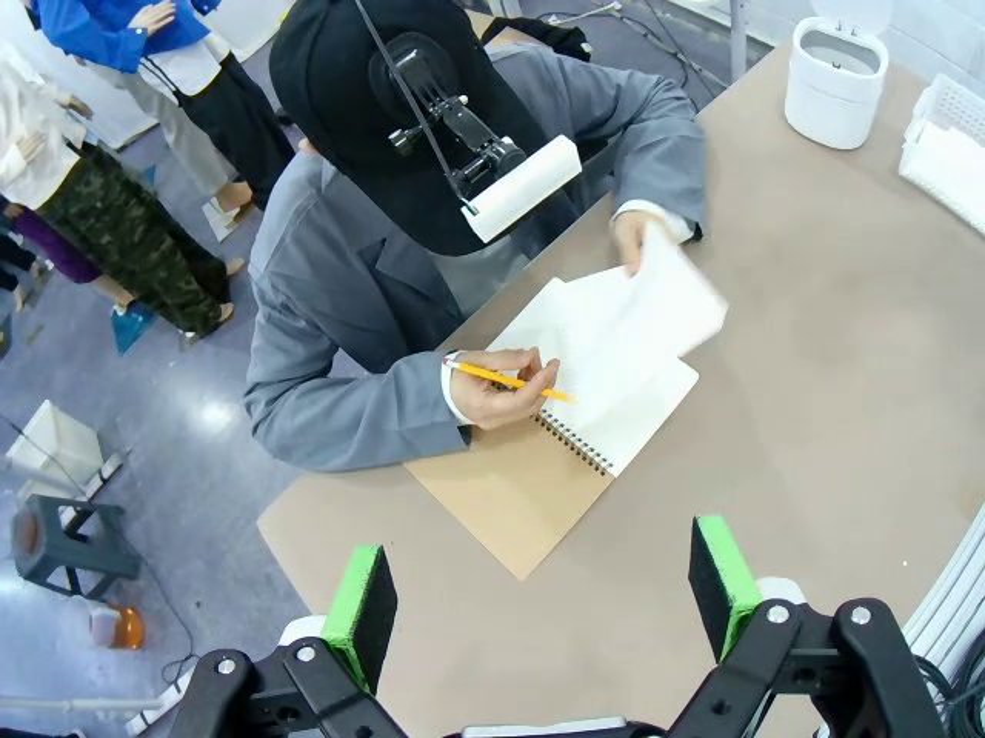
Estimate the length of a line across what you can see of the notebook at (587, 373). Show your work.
Actual size ~ 35.3 cm
Edge pixels: (457, 519), (689, 260)
Size in pixels = sqrt((689 - 457)**2 + (519 - 260)**2) = 348 px
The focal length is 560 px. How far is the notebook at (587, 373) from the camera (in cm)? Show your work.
Distance = focal length * actual size / size in pixels = 560 * 35.3 / 348 = 56.8 cm
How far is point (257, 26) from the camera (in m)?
2.88
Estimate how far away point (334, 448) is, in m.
0.60
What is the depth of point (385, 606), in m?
0.12
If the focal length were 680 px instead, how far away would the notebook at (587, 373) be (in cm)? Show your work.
Distance = focal length * actual size / size in pixels = 680 * 35.3 / 348 = 69.0 cm
